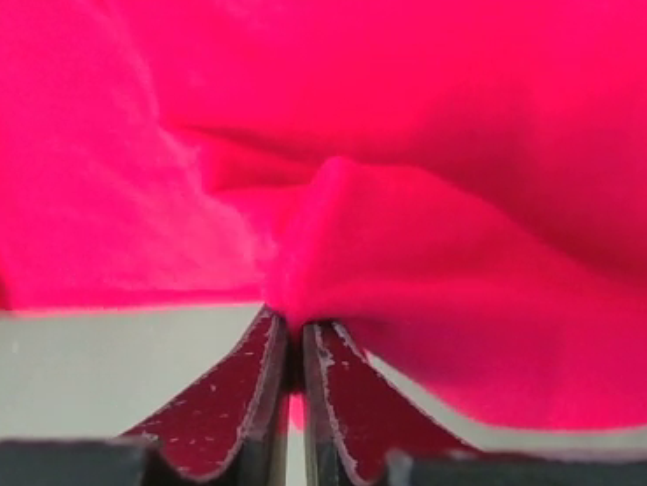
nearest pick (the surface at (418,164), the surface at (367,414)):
the surface at (367,414)
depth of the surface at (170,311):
293 millimetres
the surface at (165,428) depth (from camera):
80 millimetres
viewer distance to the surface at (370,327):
141 millimetres
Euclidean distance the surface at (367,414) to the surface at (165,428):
24 millimetres
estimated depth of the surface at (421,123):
229 millimetres
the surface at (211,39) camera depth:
250 millimetres
